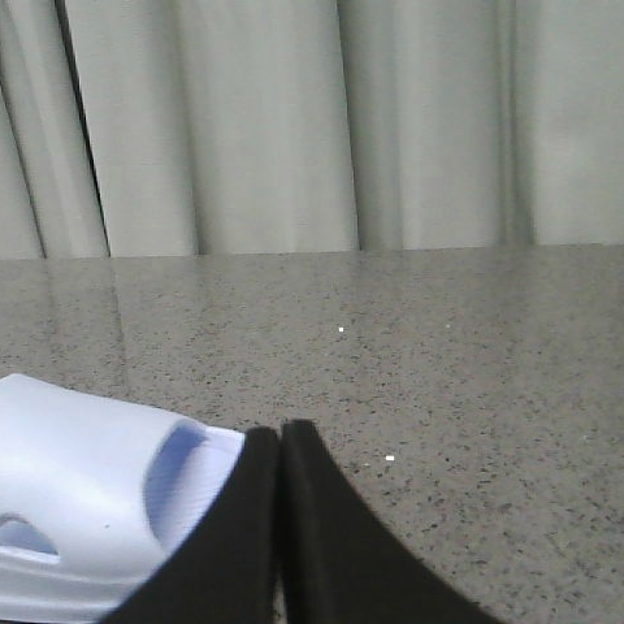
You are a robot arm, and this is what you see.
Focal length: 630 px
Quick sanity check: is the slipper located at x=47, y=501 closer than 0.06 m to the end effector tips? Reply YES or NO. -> NO.
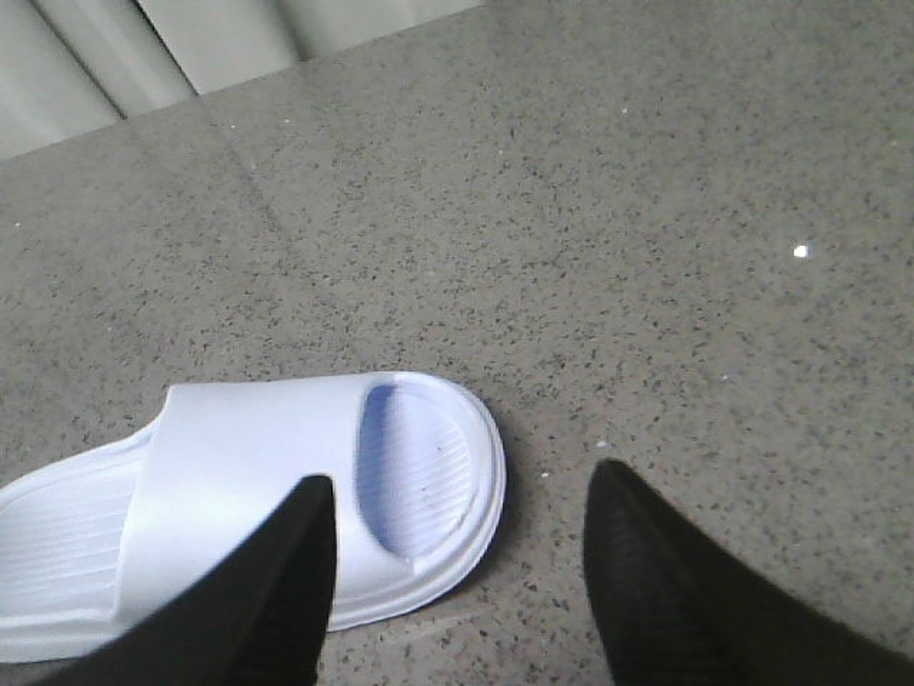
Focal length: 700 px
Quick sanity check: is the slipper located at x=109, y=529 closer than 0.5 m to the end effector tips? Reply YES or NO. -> YES.
